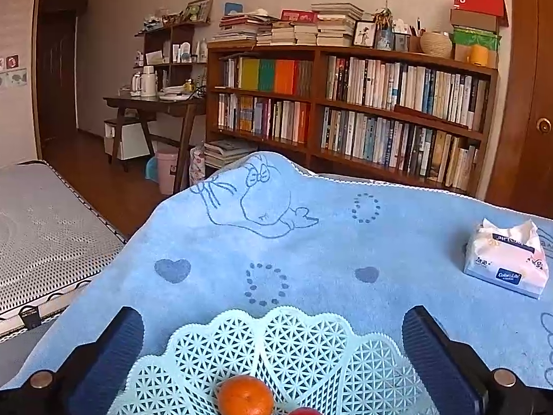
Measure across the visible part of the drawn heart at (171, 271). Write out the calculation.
Real span ~ 3.3 cm
Opposite edges: (155, 271), (190, 271)
Span in the image = 190 - 155 = 35 px
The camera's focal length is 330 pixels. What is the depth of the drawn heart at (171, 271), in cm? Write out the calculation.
Distance = focal length * real span / span in the image = 330 * 3.3 / 35 = 31.1 cm
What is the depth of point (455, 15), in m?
0.984
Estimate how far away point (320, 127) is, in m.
1.584
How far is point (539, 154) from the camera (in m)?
1.047
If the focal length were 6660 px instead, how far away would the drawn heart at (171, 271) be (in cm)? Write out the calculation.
Distance = focal length * real span / span in the image = 6660 * 3.3 / 35 = 627.9 cm
